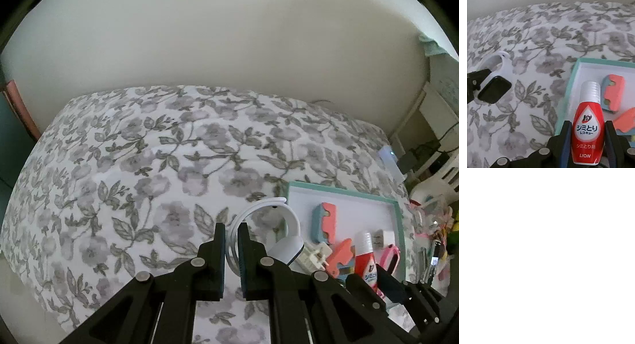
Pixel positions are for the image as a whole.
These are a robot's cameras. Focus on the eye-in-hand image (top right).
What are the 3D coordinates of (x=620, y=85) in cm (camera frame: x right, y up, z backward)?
(12.3, -0.2, -22.9)

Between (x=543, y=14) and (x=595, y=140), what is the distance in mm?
476

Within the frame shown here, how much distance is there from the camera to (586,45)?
32.9cm

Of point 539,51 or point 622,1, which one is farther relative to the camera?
point 622,1

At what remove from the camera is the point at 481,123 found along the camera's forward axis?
31.5 centimetres

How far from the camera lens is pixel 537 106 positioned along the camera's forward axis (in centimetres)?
28.8

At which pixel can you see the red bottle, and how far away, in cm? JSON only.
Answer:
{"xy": [587, 125], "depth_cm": 10.6}

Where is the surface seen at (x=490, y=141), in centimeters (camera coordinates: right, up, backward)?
(-14.5, -12.5, -28.2)

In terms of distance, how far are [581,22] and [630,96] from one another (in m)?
0.265

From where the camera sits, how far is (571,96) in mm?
268

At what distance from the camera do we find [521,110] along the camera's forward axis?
296mm

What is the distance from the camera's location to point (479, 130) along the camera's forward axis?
1.007 ft

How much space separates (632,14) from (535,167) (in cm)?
45.9

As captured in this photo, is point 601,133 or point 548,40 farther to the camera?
point 548,40

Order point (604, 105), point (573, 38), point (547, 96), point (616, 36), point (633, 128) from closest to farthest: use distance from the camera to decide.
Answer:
point (633, 128) < point (604, 105) < point (547, 96) < point (616, 36) < point (573, 38)

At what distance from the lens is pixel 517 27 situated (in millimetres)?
475

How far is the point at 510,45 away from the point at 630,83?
1.170ft

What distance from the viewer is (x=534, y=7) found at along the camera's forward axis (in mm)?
520
